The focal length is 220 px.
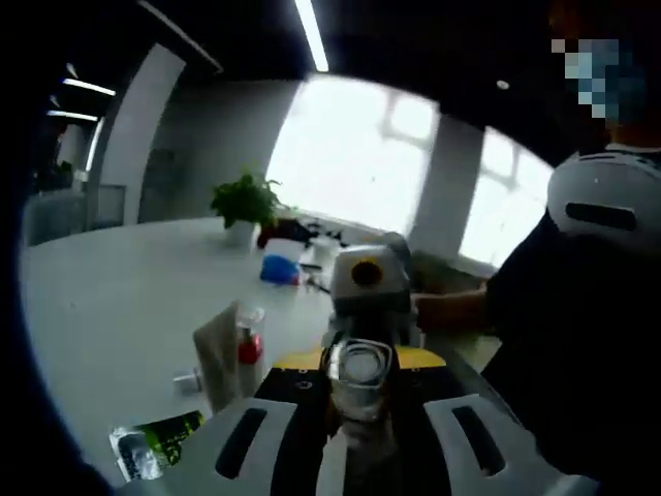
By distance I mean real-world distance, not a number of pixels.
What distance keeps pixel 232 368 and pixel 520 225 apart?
2.975 meters

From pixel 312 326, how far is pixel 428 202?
6.264 feet

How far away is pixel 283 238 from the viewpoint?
1119mm

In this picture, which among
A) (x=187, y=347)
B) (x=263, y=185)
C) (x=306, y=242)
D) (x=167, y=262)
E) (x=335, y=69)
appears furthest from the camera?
(x=335, y=69)

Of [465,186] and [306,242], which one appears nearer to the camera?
[306,242]

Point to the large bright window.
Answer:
(356,155)

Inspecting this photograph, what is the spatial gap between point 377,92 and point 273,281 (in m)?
2.429

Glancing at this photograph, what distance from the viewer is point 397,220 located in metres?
2.274

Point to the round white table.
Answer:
(124, 300)

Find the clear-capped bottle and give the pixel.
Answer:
(362,377)

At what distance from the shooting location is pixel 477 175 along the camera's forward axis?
2005mm

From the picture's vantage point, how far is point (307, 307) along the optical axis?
0.582 meters

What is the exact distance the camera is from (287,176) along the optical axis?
2.189 meters

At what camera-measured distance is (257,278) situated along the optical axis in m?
0.663

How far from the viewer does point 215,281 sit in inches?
21.16

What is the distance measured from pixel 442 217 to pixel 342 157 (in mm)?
1216

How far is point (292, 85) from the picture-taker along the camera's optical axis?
6.473 ft

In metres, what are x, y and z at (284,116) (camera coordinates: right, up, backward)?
(-0.774, 1.582, -2.057)

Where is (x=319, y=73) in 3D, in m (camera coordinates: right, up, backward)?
(-0.388, 2.145, -1.925)

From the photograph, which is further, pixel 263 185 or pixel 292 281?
pixel 263 185
